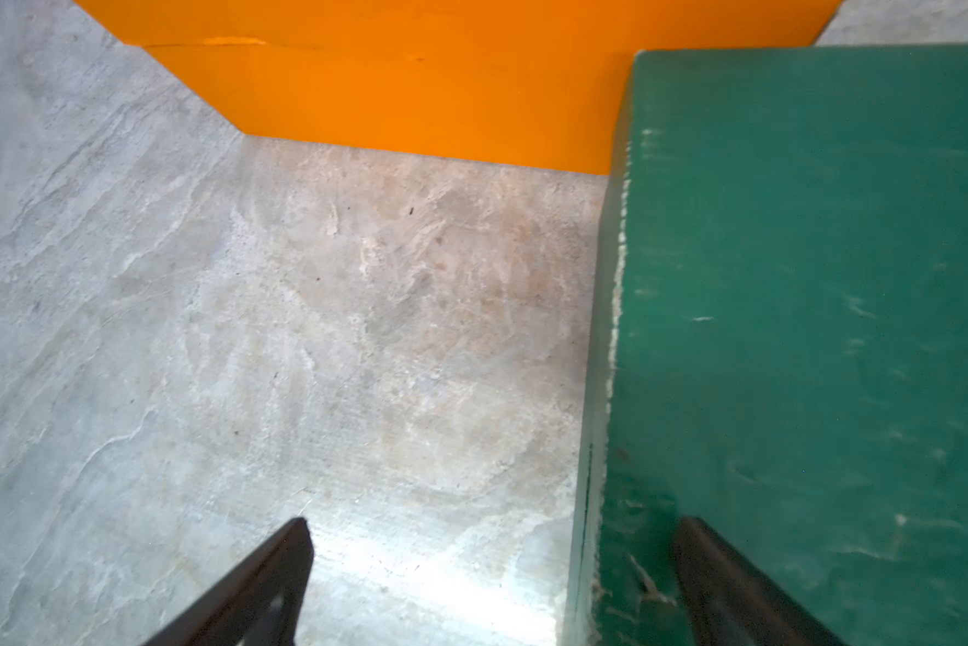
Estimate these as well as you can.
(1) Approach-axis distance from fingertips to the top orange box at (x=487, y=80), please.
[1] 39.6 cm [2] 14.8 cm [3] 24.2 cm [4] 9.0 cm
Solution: [2] 14.8 cm
